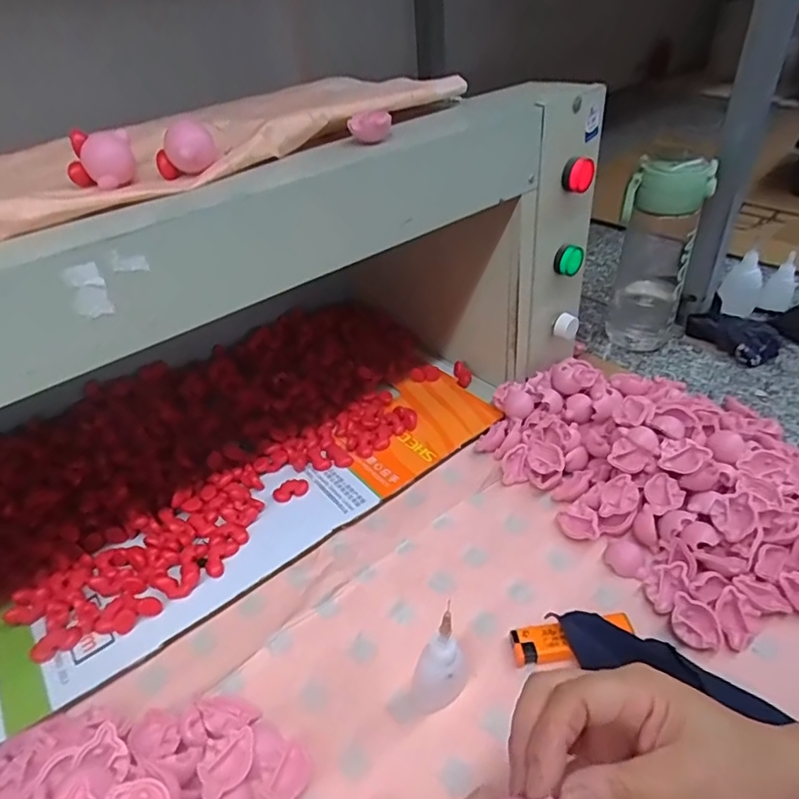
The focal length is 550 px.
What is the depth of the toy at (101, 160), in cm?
32.1
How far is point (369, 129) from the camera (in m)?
0.345
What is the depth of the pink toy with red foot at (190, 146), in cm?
32.8
